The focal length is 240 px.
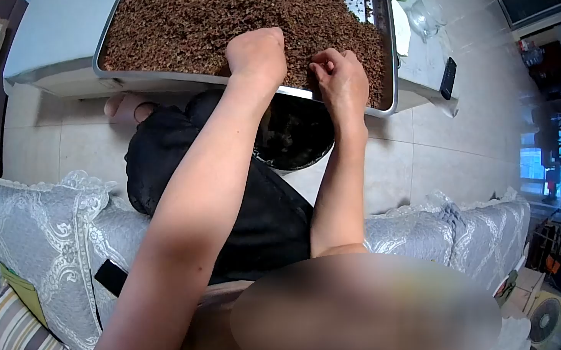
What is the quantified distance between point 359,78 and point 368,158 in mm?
685

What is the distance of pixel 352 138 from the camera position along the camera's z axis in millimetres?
330

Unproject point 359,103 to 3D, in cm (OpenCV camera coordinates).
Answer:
(12.0, -10.5, 32.9)

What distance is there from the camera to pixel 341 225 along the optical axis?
14.16 inches

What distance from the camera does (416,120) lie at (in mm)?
974

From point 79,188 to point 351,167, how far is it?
0.66 m

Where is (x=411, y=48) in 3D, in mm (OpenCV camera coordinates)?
(355, -318, 480)

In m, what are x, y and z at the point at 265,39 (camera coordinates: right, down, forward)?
(-0.016, -0.181, 0.277)

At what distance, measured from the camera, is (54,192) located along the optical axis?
1.304ft

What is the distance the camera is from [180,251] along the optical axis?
0.696ft

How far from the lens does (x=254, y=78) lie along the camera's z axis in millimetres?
255

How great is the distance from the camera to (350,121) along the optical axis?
32.5cm

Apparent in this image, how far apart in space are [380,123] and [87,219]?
1065mm

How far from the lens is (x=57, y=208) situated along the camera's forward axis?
37.5cm

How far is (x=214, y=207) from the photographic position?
9.12 inches

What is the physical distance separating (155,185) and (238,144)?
0.12 m
